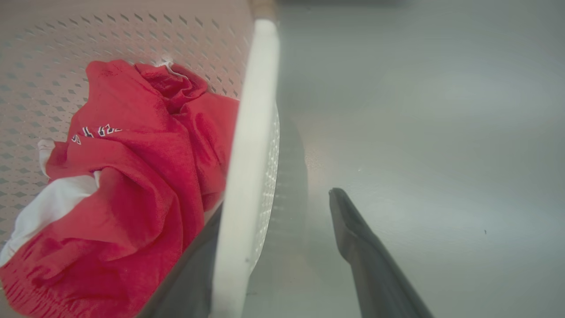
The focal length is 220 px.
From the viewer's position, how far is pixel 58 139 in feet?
0.65

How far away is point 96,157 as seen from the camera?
0.462ft

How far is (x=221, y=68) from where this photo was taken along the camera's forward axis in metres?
0.17

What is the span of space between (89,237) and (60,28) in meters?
0.15

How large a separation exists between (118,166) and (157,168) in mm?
25

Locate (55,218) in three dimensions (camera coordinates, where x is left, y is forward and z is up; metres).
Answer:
(0.123, 0.114, -0.023)

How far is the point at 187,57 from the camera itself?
168 millimetres

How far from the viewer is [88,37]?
152 millimetres

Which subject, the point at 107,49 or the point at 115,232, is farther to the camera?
the point at 107,49

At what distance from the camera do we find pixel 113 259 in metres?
0.13

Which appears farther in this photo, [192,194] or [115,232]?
[192,194]

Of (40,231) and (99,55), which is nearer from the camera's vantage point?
(40,231)

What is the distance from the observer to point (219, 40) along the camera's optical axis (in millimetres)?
150

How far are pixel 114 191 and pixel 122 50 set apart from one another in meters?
0.12

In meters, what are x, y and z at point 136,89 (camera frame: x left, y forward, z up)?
(0.106, 0.156, 0.062)

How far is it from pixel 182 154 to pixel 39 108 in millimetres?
146

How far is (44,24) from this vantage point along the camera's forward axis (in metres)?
0.14

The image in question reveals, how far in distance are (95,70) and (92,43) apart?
0.92 inches

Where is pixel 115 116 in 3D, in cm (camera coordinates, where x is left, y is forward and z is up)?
(12.0, 15.4, 4.3)

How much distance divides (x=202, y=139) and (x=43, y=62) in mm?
141

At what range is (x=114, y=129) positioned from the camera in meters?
0.15
